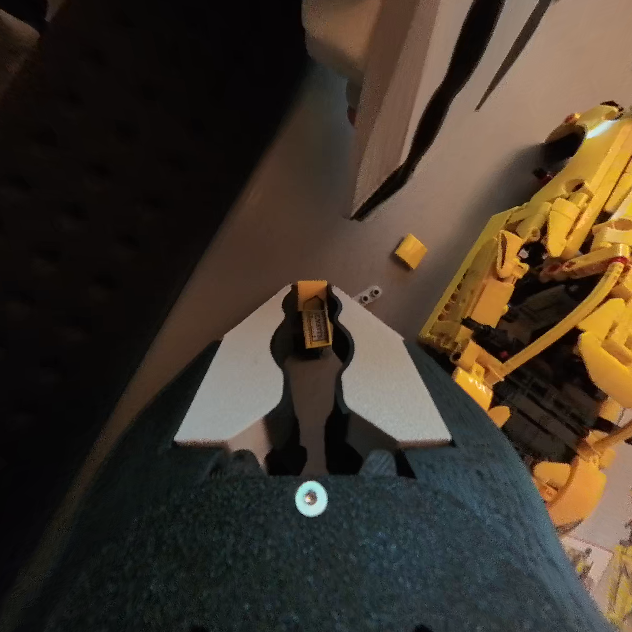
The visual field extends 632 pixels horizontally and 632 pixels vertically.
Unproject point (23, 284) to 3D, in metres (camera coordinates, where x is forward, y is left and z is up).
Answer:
(0.116, 0.128, 0.014)

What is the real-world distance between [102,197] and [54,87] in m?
0.048

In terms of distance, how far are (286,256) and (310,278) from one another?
0.063 ft

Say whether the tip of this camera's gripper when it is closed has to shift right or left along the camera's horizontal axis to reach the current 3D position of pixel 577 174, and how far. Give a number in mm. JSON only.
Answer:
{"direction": "right", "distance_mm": 141}

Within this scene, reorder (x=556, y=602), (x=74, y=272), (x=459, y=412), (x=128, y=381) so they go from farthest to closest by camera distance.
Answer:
(x=128, y=381), (x=74, y=272), (x=459, y=412), (x=556, y=602)

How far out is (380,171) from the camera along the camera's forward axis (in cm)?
9.2

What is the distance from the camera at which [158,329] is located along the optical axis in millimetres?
143

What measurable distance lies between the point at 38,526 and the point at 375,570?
7.21 inches

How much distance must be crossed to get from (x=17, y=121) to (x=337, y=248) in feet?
0.506

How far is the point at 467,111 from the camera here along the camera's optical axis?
0.346 feet

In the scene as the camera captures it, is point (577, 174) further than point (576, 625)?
Yes

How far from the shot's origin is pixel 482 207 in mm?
181

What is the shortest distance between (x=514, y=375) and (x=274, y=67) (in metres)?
0.202

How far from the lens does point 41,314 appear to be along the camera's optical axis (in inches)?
4.63

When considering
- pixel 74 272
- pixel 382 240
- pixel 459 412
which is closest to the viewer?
pixel 459 412

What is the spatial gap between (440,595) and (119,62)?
0.204 m

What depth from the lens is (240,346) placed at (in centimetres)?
9.2

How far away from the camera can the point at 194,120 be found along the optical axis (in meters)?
0.127

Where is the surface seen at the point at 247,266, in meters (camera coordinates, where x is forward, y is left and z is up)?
(0.153, 0.040, 0.029)

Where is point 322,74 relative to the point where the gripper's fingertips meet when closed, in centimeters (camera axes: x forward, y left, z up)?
(0.4, -0.4, 12.8)

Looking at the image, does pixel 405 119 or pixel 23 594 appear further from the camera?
pixel 23 594

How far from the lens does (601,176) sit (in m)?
0.139

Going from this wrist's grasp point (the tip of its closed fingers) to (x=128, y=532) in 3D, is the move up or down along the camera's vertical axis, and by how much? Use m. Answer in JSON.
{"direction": "down", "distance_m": 0.052}

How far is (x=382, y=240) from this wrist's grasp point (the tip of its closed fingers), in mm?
56

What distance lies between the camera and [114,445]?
143 mm

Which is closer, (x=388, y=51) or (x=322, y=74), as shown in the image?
(x=388, y=51)

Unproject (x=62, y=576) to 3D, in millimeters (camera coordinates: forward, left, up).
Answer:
(44, 42, -43)
